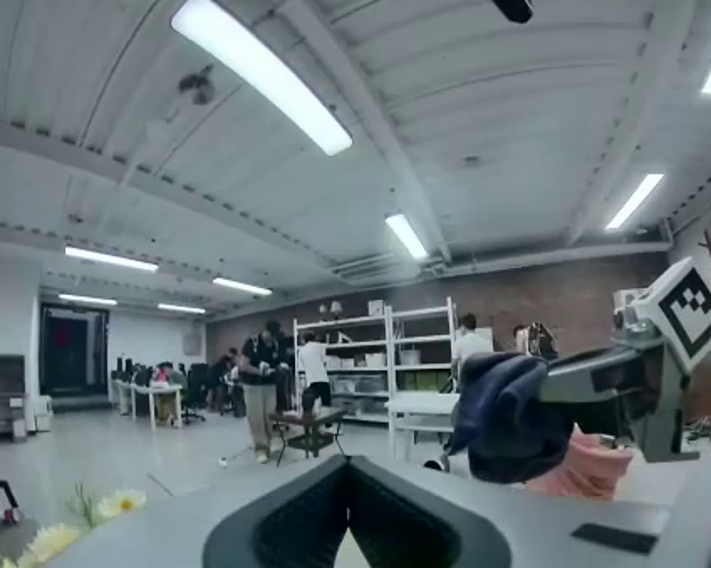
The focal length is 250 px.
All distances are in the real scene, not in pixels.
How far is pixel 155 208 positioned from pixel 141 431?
11.981 feet

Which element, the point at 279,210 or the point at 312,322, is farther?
the point at 312,322

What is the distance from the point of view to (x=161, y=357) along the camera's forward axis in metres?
4.638

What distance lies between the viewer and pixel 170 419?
142.76 inches

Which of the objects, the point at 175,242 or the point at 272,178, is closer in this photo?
the point at 272,178

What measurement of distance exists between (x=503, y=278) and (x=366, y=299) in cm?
259.0

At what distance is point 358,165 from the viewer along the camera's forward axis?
2373 mm

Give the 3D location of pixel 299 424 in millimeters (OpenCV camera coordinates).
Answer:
(-527, 1323, 2097)

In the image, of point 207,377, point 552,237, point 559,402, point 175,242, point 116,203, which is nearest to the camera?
point 559,402

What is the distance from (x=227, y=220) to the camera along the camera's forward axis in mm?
2739

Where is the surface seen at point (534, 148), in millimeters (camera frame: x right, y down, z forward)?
(1643, -1317, 2037)

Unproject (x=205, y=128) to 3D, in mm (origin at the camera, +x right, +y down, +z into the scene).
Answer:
(-1129, -1272, 1694)

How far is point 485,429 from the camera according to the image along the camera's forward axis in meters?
0.179

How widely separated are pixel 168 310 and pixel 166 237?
292.5 cm

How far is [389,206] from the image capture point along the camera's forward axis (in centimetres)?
309.6

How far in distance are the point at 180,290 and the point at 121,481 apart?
4206mm

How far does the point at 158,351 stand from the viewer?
4645 millimetres

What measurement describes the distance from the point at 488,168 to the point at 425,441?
132.74 inches

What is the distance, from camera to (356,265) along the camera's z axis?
456.6cm

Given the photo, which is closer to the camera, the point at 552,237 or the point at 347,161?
the point at 347,161

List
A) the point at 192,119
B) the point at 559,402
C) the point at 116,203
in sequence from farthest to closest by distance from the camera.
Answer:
the point at 116,203, the point at 192,119, the point at 559,402

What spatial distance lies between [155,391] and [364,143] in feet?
15.379

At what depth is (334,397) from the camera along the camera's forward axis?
4291mm
